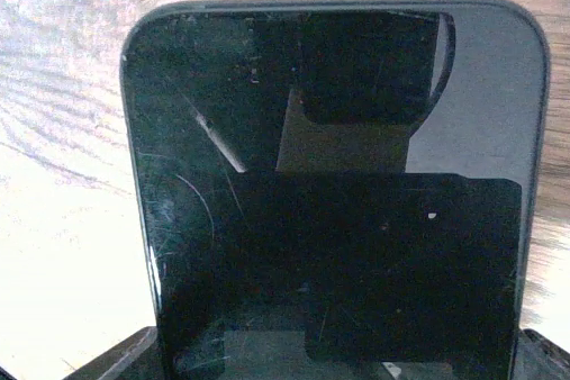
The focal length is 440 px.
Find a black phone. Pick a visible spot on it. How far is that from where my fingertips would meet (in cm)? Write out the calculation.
Where the fingertips would meet: pixel (338, 355), depth ≈ 9.5 cm
Black phone: pixel (335, 152), depth ≈ 7.6 cm
Forward = object depth − fingertip depth = 7.6 − 9.5 = -1.9 cm
Right of the fingertips ≈ -0.1 cm
Down from the fingertips ≈ -4.2 cm
Total distance = √(forward² + right² + down²) = √((-1.9)² + (-0.1)² + (-4.2)²) = 4.6 cm
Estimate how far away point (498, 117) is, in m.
0.074
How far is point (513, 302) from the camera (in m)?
0.084
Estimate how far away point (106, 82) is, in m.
0.228
